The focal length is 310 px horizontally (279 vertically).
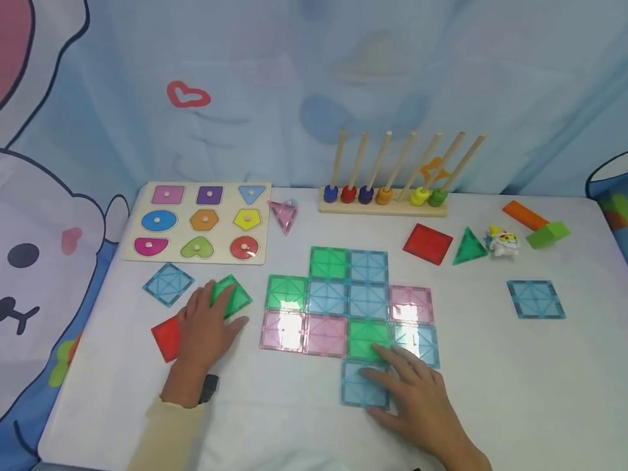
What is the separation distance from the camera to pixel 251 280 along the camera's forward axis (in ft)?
1.994

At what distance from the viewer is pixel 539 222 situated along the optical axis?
663 millimetres

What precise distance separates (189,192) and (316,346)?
0.463 m

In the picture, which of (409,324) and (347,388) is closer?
(347,388)

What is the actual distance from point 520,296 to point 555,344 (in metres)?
0.093

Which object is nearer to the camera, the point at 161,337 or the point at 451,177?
the point at 161,337

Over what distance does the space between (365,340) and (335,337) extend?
51 millimetres

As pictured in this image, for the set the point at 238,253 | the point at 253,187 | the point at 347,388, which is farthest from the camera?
the point at 253,187

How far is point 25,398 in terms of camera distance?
42.8 centimetres

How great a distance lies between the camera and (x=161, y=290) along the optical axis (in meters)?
0.587

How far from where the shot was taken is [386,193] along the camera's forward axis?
661mm

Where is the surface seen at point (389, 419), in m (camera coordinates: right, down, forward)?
(0.108, 0.298, 0.470)

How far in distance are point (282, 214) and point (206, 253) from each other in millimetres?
183

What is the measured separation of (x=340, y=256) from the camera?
63.1cm

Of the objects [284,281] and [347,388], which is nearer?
[347,388]

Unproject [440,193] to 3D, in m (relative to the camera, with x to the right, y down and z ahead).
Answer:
(0.251, -0.095, 0.658)

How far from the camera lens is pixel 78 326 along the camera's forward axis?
528 millimetres

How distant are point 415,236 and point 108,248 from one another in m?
0.617

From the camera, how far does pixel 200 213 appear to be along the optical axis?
0.669 metres

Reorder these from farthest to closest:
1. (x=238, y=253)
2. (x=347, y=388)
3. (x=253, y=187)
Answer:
(x=253, y=187) → (x=238, y=253) → (x=347, y=388)

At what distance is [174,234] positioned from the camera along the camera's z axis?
643mm

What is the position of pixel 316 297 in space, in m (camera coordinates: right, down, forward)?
(0.003, 0.129, 0.589)

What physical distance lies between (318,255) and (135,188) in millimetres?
450
